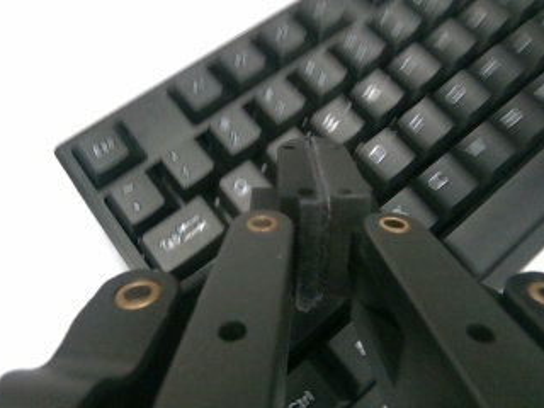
Work out whether the point at (x=201, y=327) or the point at (x=291, y=28) is the more distant one. Tell me briefly.
It would be the point at (x=291, y=28).
Judging from the image, how far is the point at (x=410, y=84) from the point at (x=228, y=147)? Tell me briefly.
Approximately 68 mm.
Of the point at (x=344, y=330) and the point at (x=31, y=255), which sits deeper in the scene? Tell me briefly.
The point at (x=31, y=255) is the more distant one.
Report the depth value at the point at (x=410, y=84). Tell me briefly.
Close to 128 mm.
What depth would a depth sensor at the camera report for the point at (x=228, y=147)? Tell me briefly.
I'd say 120 mm.
the depth at the point at (x=385, y=70)? Tell me briefly.
It's 132 mm away.
What is the direct line distance between the point at (x=385, y=70) and the point at (x=201, y=327)? Tell me briefly.
Straight line: 114 mm.
Distance, the point at (x=291, y=28) to the point at (x=344, y=330)? Tell me briefly.
They're about 108 mm apart.
